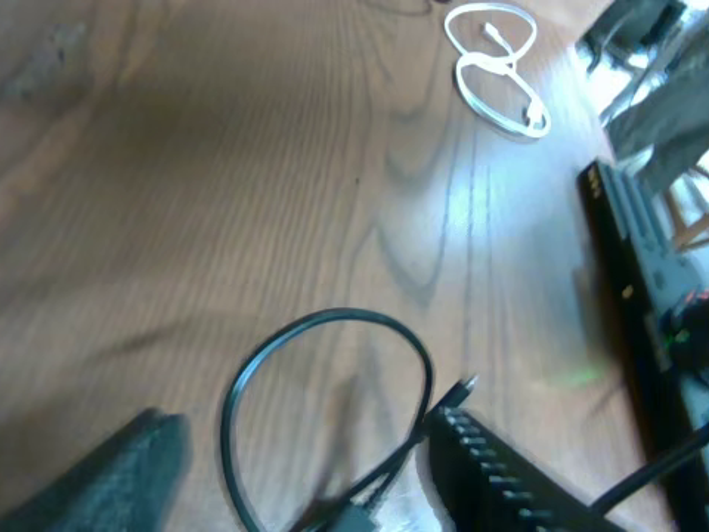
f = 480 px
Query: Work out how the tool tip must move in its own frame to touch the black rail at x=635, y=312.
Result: 241mm to the right; 111mm down; 228mm forward
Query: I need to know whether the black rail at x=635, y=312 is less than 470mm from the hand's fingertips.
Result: Yes
